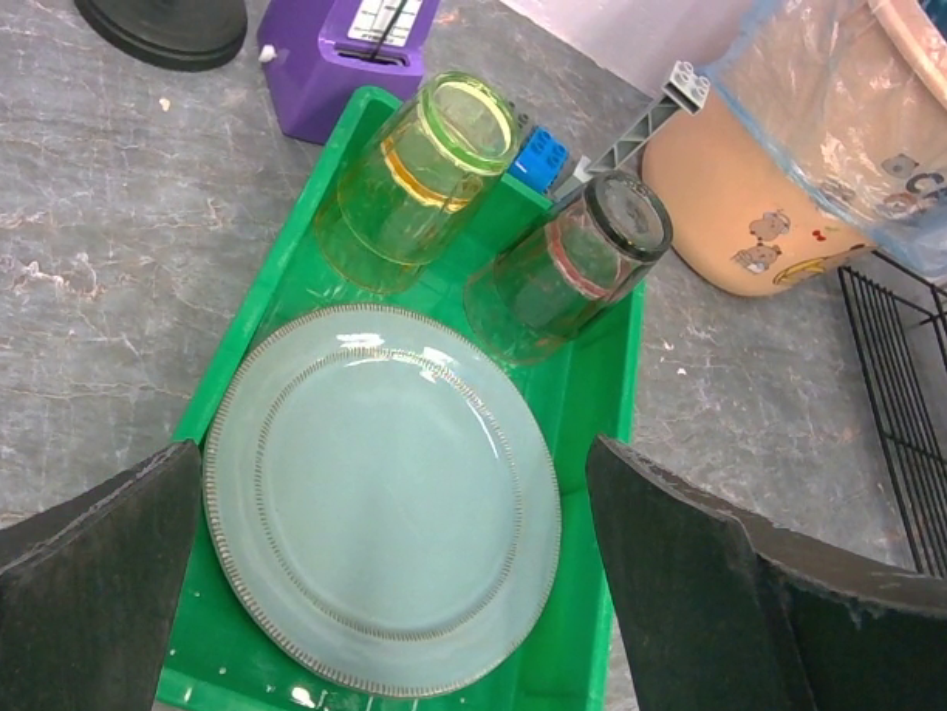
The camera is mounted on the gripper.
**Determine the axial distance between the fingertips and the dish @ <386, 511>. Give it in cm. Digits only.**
9.9

